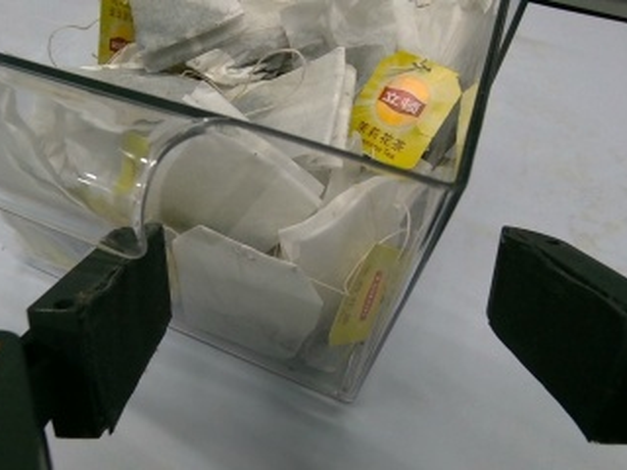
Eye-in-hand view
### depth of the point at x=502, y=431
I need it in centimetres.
13.9 cm.

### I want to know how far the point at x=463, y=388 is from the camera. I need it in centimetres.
14.6 cm.

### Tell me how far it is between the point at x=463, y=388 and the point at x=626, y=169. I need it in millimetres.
168 mm.

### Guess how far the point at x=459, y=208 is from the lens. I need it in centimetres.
20.3 cm.

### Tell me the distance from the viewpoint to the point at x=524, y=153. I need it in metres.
0.234 m.

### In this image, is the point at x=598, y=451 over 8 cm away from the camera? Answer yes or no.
Yes.

